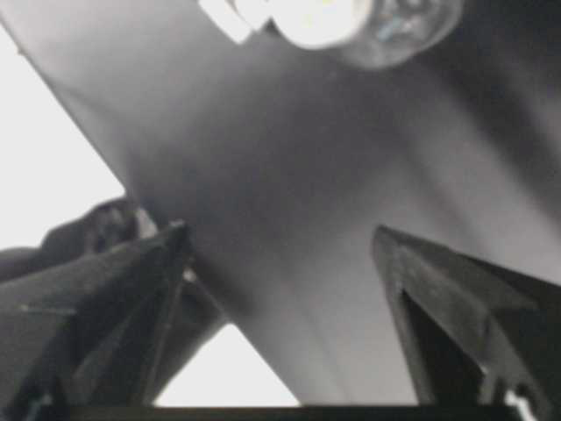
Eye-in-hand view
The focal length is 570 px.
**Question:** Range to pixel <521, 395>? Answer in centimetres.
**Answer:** 7.8 cm

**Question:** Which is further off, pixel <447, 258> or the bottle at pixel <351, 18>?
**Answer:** The bottle at pixel <351, 18>

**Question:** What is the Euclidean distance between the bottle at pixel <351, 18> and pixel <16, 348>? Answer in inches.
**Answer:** 6.2 in

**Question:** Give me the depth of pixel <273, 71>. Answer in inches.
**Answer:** 16.7 in

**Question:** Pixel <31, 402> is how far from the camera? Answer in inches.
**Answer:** 3.1 in

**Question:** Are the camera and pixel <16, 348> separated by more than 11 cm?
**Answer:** No

